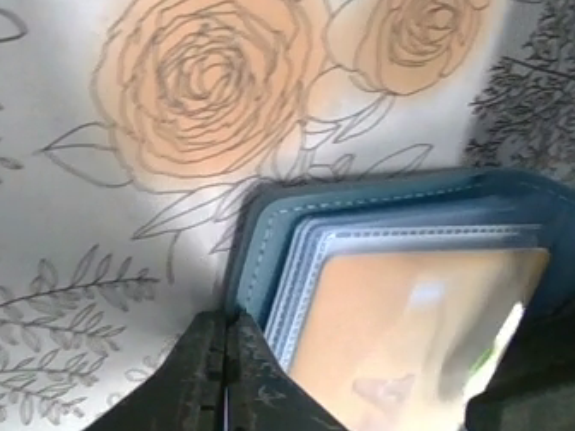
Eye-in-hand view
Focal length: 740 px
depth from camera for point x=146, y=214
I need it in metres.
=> 0.124
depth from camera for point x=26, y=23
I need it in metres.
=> 0.095
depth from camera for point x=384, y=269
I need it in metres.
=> 0.151
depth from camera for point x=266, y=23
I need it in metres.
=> 0.115
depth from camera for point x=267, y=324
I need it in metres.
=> 0.147
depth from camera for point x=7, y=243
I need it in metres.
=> 0.113
